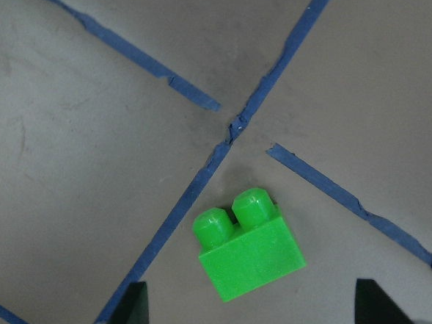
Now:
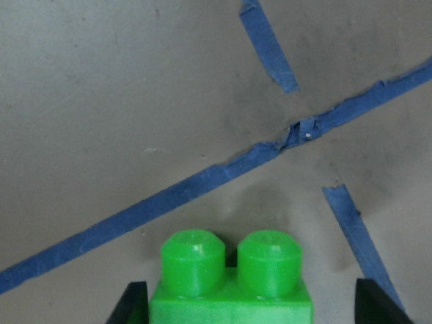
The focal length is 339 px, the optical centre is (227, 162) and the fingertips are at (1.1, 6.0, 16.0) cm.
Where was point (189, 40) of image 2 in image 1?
[151, 112]
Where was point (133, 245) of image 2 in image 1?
[180, 235]
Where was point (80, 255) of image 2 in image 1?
[155, 256]
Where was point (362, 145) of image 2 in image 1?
[273, 116]
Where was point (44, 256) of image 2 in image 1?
[137, 266]
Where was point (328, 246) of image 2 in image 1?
[286, 181]
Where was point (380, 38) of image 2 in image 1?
[249, 54]
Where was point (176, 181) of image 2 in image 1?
[184, 189]
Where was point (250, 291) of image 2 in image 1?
[247, 226]
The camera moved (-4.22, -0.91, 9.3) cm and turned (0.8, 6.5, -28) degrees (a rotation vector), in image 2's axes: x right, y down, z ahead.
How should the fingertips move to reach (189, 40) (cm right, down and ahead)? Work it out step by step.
In image 1: (151, 112)
Lens distortion: small
With the camera's turn undone = (151, 112) rotated by (-0.8, -6.5, 28) degrees = (144, 75)
Disparity in x = 144 - 189 = -45 px
Pixels from centre = 144 - 227 = -83 px
Depth = (focal length · move right - pixels from centre · move ahead) / disparity = (339 · (-4.22) - (-83) · 9.3) / (-45) = (-1430.58 - (-771.9)) / (-45) = -658.68 / (-45) = 14.6 cm
Right of the camera = (x - centre x) · depth / focal length = (189 - 227) · 14.6 / 339 = -1.6 cm
Down from the camera = (y - centre y) · depth / focal length = (40 - 162) · 14.6 / 339 = -5.3 cm
From the fingertips = (right, down, depth) - fingertips = (-1.6, -5.3, 14.6) - (1.1, 6.0, 16.0) = (-2.7, -11.3, -1.4) cm
If I closed now, would that point be between the fingertips? no
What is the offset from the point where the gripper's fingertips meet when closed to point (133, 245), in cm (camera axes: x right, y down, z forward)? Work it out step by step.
In image 1: (180, 235)
Lens distortion: small
With the camera's turn undone = (180, 235) rotated by (-0.8, -6.5, 28) degrees = (110, 201)
Disparity in y = 201 - 245 = -44 px
Pixels from centre = 201 - 162 = 39 px
Depth = (focal length · move down - pixels from centre · move ahead) / disparity = (339 · (-0.91) - 39 · 9.3) / (-44) = (-308.49 - 362.7) / (-44) = -671.19 / (-44) = 15.3 cm
Right of the camera = (x - centre x) · depth / focal length = (133 - 227) · 15.3 / 339 = -4.2 cm
Down from the camera = (y - centre y) · depth / focal length = (245 - 162) · 15.3 / 339 = 3.7 cm
From the fingertips = (right, down, depth) - fingertips = (-4.2, 3.7, 15.3) - (1.1, 6.0, 16.0) = (-5.3, -2.3, -0.7) cm
If I closed now, would that point be between the fingertips? no
